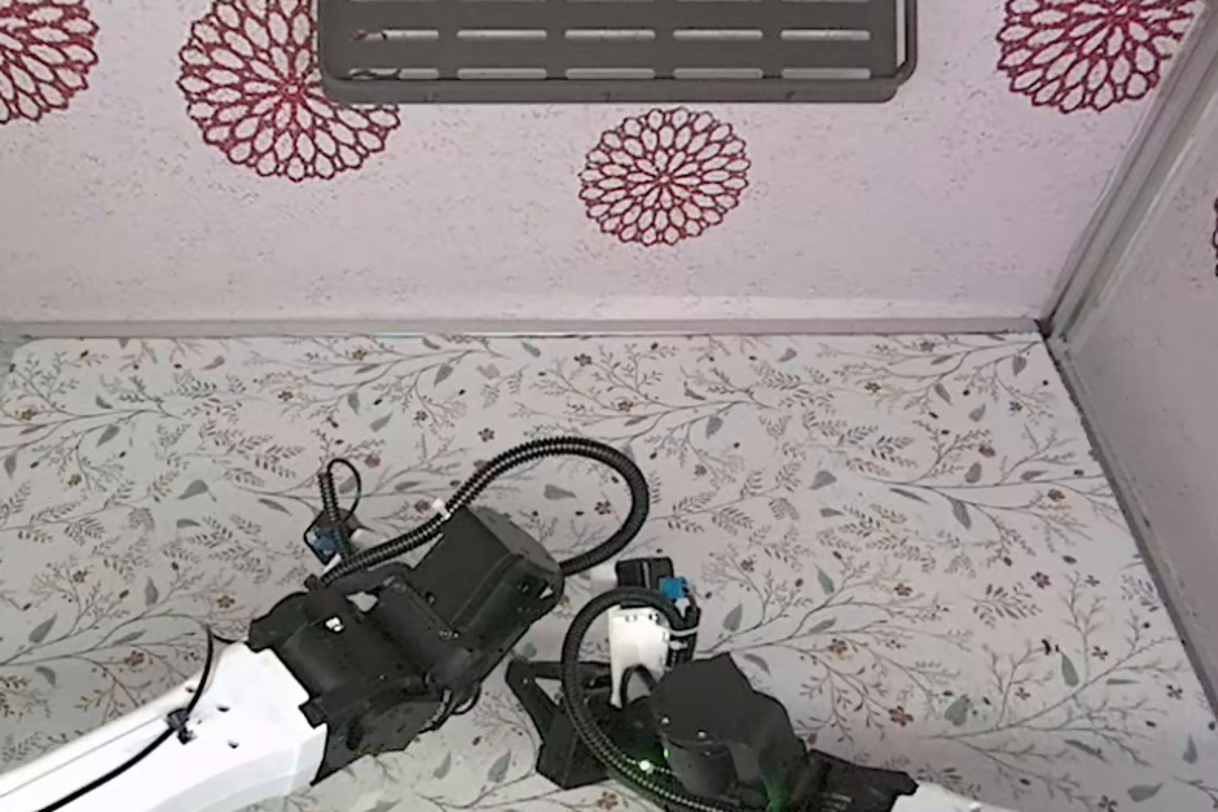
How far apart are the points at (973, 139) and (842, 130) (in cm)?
12.9
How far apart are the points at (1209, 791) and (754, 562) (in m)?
0.392
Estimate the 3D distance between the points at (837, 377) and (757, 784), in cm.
68.0
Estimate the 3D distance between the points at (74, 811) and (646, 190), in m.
0.871
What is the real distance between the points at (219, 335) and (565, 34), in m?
0.498
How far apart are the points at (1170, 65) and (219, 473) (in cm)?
96.1
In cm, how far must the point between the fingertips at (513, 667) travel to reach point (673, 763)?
19.0
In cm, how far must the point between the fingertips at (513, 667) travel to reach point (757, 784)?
22.9
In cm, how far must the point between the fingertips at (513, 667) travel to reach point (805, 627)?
33.3
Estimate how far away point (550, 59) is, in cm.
95.0
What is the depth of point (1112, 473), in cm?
117.6
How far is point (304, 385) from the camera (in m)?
1.191
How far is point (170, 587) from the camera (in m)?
1.036
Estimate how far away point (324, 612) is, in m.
0.571
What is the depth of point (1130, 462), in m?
1.172
